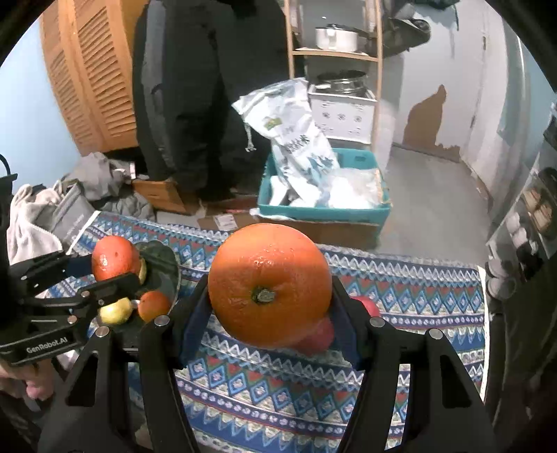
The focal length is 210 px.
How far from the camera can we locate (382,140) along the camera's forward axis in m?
0.93

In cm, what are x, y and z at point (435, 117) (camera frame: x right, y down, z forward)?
(118.8, -77.0, 104.7)

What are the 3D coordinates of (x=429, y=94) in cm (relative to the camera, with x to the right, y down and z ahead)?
(108.8, -89.0, 94.1)

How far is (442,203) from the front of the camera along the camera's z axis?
933 mm

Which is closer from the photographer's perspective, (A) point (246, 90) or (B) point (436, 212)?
(A) point (246, 90)

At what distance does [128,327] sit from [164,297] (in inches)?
5.00

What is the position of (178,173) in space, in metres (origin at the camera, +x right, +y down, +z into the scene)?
(-0.286, -0.165, 0.623)

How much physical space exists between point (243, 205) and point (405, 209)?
0.80 meters

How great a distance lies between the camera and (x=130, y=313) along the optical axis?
34.6 centimetres

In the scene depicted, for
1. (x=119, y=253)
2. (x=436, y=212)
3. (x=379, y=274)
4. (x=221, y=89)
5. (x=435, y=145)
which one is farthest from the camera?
(x=435, y=145)

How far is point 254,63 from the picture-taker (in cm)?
48.2

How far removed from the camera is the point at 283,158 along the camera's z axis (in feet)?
1.82

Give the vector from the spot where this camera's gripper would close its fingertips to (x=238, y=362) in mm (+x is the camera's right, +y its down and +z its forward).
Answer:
(-50, 184, 164)

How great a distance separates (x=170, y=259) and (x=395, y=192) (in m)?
1.12

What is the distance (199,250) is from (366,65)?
94.2 centimetres

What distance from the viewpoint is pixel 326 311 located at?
90mm

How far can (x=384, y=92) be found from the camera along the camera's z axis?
744 mm

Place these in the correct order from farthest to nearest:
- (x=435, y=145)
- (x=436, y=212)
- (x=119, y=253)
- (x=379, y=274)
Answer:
(x=435, y=145), (x=436, y=212), (x=379, y=274), (x=119, y=253)

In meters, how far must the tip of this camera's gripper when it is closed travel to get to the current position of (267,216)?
0.43

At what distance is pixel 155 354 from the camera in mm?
54

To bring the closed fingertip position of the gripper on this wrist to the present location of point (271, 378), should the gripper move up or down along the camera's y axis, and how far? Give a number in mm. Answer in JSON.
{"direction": "down", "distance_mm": 204}

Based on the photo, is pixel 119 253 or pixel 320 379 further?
pixel 320 379

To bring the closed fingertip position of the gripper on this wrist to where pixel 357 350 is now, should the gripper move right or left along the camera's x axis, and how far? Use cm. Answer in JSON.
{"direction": "right", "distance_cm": 2.9}

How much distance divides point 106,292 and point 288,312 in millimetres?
126

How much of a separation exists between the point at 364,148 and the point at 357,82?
0.837 ft

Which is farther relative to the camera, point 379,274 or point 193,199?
point 193,199

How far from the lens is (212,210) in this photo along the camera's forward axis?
914 millimetres
